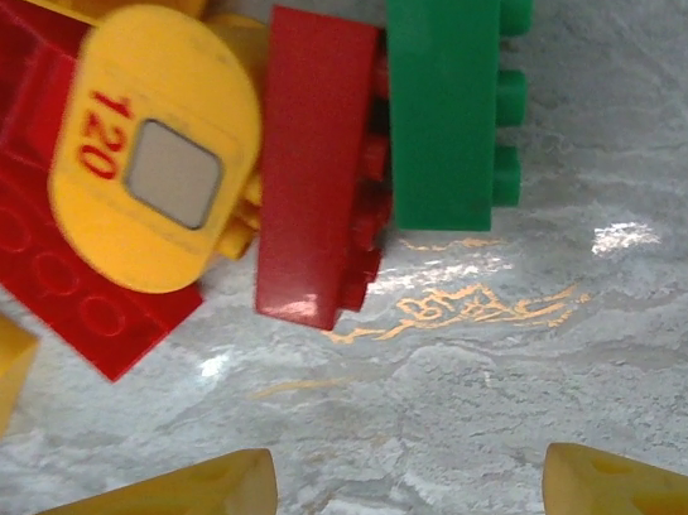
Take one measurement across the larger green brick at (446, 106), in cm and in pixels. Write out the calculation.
Actual span ≈ 2.5 cm
Opposite edges: (391, 106), (525, 106)
Span in pixels = 525 − 391 = 134 px
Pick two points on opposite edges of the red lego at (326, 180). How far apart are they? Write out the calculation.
Actual span ≈ 6.2 cm
Opposite edges: (320, 327), (333, 18)
Span in pixels = √((333 − 320)² + (327 − 18)²) = 309 px
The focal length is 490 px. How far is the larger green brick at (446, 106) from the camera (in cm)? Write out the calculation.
Depth = focal length × actual span / span in pixels = 490 × 2.5 / 134 = 9.1 cm
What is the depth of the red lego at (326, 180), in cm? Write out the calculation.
Depth = focal length × actual span / span in pixels = 490 × 6.2 / 309 = 9.8 cm
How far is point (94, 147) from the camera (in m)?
0.102
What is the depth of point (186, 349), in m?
0.164
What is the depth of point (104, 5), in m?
0.107
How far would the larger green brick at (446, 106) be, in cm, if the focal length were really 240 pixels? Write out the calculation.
Depth = focal length × actual span / span in pixels = 240 × 2.5 / 134 = 4.5 cm
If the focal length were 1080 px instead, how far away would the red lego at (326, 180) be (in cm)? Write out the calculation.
Depth = focal length × actual span / span in pixels = 1080 × 6.2 / 309 = 21.7 cm
